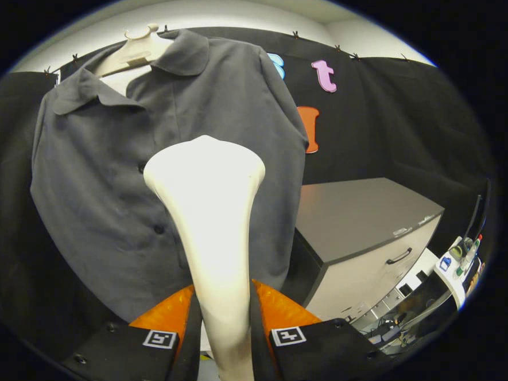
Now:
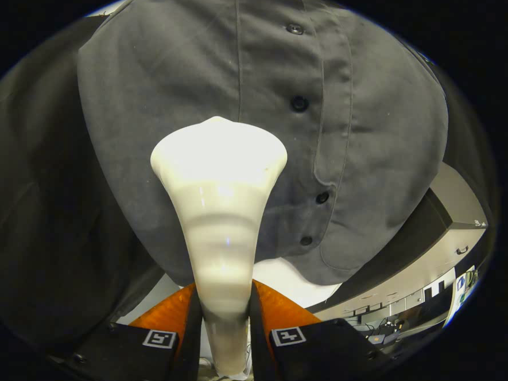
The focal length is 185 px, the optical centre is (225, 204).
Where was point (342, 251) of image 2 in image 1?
hidden
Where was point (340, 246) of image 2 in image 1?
hidden
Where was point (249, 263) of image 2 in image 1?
moved
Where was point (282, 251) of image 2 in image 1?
hidden
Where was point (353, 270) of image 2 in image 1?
hidden
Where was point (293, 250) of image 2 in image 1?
hidden
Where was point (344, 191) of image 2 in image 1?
hidden
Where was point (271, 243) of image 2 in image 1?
hidden
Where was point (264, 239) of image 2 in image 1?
hidden
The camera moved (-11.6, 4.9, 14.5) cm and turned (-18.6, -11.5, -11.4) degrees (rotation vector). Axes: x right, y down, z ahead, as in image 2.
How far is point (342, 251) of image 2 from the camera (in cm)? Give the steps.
In image 1: hidden, so can't triangulate
Depth ~ 21.8 cm
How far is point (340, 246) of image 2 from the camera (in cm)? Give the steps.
In image 1: hidden, so can't triangulate
Depth ~ 21.4 cm
